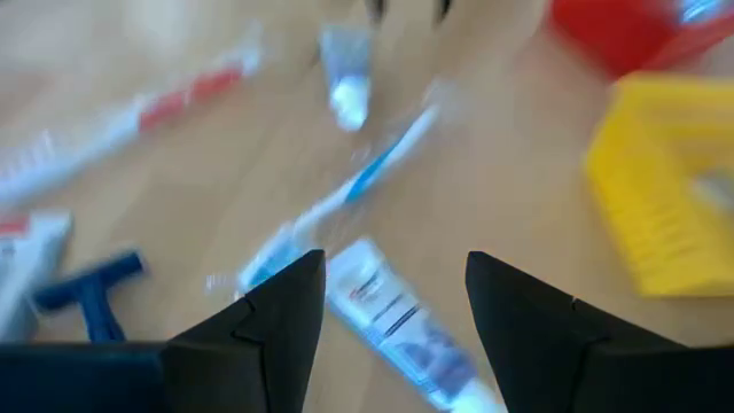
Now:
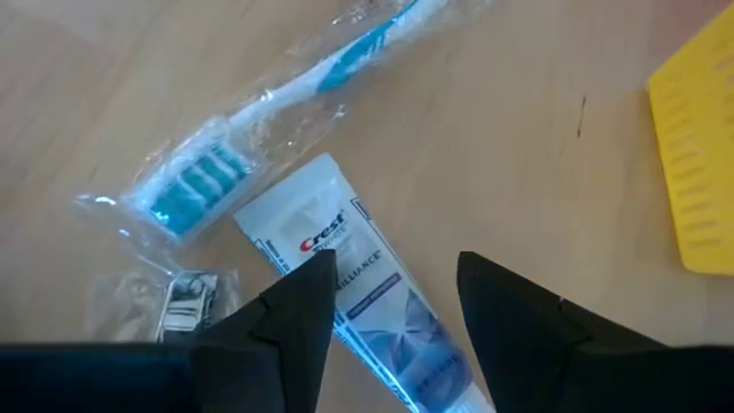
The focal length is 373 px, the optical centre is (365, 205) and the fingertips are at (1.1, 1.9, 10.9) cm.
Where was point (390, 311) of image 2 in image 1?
[414, 329]
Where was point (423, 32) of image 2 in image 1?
[410, 155]
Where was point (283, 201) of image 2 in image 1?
[337, 268]
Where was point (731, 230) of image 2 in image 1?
[664, 255]
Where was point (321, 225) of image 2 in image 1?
[362, 281]
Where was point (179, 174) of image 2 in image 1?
[267, 259]
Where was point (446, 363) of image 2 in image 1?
[458, 362]
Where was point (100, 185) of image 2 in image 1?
[219, 273]
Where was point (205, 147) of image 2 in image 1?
[282, 241]
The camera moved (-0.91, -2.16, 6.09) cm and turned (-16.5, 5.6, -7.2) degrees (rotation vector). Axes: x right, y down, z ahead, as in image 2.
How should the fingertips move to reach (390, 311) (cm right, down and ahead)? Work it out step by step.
In image 1: (414, 329)
Lens distortion: small
With the camera's turn undone = (414, 329) rotated by (16.5, -5.6, 7.2) degrees = (367, 220)
Disparity in y = 220 - 311 = -91 px
Pixels from centre = 220 - 205 = 15 px
Depth = (focal length * move down - pixels from centre * move ahead) / disparity = (373 * (-2.16) - 15 * 6.09) / (-91) = (-805.68 - 91.35) / (-91) = -897.03 / (-91) = 9.9 cm
Right of the camera = (x - centre x) * depth / focal length = (390 - 365) * 9.9 / 373 = 0.7 cm
Down from the camera = (y - centre y) * depth / focal length = (311 - 205) * 9.9 / 373 = 2.8 cm
From the fingertips = (right, down, depth) - fingertips = (0.7, 2.8, 9.9) - (1.1, 1.9, 10.9) = (-0.4, 0.9, -1.0) cm
Between the fingers? yes
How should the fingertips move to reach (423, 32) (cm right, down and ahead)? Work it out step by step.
In image 1: (410, 155)
Lens distortion: small
With the camera's turn undone = (410, 155) rotated by (16.5, -5.6, 7.2) degrees = (389, 43)
Disparity in x = 389 - 423 = -34 px
Pixels from centre = 389 - 365 = 24 px
Depth = (focal length * move right - pixels from centre * move ahead) / disparity = (373 * (-0.91) - 24 * 6.09) / (-34) = (-339.43 - 146.16) / (-34) = -485.59 / (-34) = 14.3 cm
Right of the camera = (x - centre x) * depth / focal length = (423 - 365) * 14.3 / 373 = 2.2 cm
Down from the camera = (y - centre y) * depth / focal length = (32 - 205) * 14.3 / 373 = -6.6 cm
From the fingertips = (right, down, depth) - fingertips = (2.2, -6.6, 14.3) - (1.1, 1.9, 10.9) = (1.1, -8.5, 3.4) cm
Between the fingers? no
